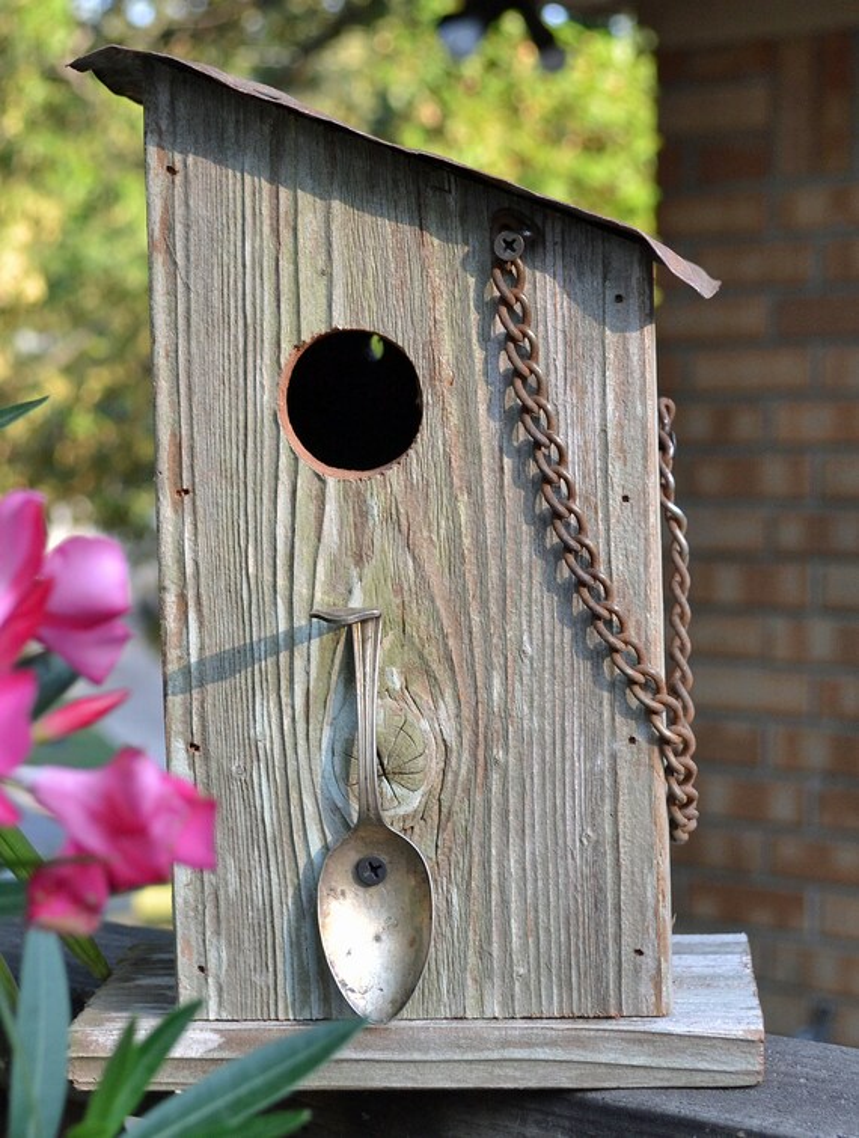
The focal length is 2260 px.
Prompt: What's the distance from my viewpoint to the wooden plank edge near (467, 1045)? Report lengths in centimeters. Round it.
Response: about 62 cm

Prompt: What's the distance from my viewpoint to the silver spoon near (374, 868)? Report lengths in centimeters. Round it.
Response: about 62 cm

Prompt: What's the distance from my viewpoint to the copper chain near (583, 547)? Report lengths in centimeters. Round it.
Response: about 61 cm

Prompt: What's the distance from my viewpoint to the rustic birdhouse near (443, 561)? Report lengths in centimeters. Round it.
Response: about 62 cm

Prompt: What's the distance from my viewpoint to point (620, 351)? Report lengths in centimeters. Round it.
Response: about 61 cm

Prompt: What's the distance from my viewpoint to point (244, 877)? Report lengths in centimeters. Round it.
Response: about 63 cm

